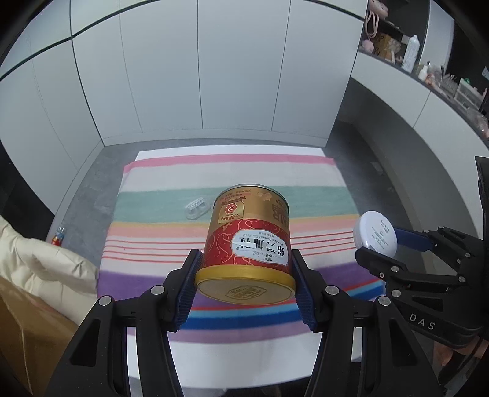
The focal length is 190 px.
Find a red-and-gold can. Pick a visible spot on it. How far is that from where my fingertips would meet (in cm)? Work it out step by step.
Where the fingertips would meet: at (242, 254), depth ≈ 13.1 cm
Red-and-gold can: at (247, 267), depth ≈ 8.5 cm
Ahead = object depth - fingertip depth = 8.5 - 13.1 = -4.6 cm
Right of the fingertips ≈ 0.2 cm
Down from the fingertips ≈ -0.6 cm
Total distance = sqrt(ahead^2 + right^2 + down^2) = sqrt((-4.6)^2 + 0.2^2 + (-0.6)^2) = 4.6 cm
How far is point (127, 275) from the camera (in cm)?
27.4
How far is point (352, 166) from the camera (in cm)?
120.6
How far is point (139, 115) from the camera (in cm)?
104.8
